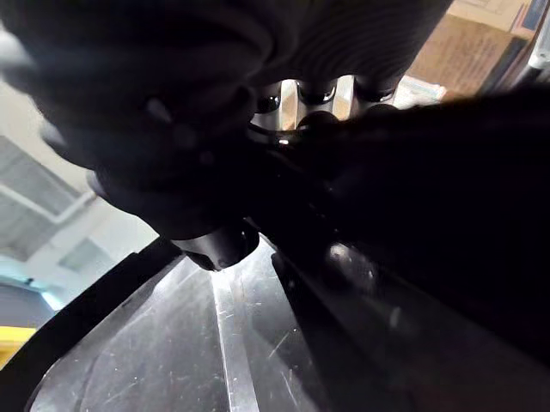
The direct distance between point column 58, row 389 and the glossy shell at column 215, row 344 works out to 143 millimeters.
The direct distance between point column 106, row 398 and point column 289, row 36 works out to 218 millimeters.
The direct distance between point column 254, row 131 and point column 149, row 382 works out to 156 millimeters.
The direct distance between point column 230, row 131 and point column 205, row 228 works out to 28 millimeters.
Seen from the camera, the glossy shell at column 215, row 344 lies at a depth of 137 millimeters.
